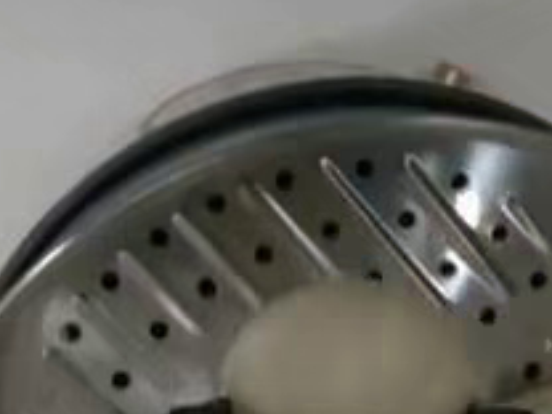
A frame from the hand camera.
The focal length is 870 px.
Order the point at (6, 94) and the point at (91, 325) by distance to the camera: which is closest?
=> The point at (91, 325).
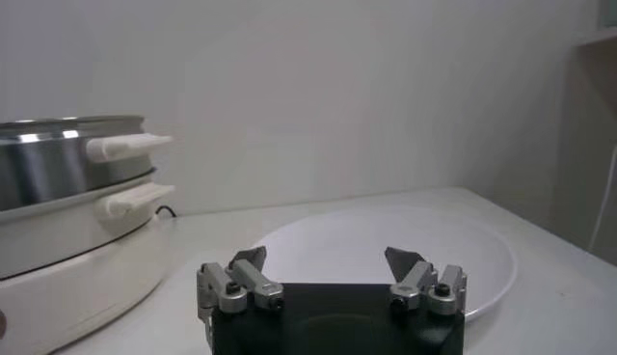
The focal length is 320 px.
Order the point at (67, 189) and the point at (542, 75) by distance to the camera: which is closest?
=> The point at (67, 189).
